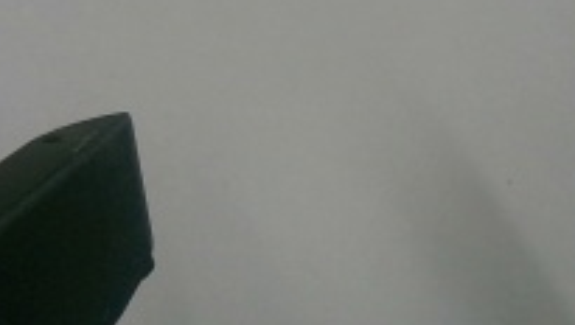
[INFO] point-to-point distance the surface at (332, 172)–the surface at (548, 203): 0.063 m
[INFO] camera-to-surface at (368, 281) distance: 0.167 m
[INFO] the surface at (349, 309) depth (from camera): 0.166 m
[INFO] which farther the surface at (270, 211) or the surface at (105, 261): the surface at (270, 211)
[INFO] distance from camera to the surface at (26, 127): 0.210 m
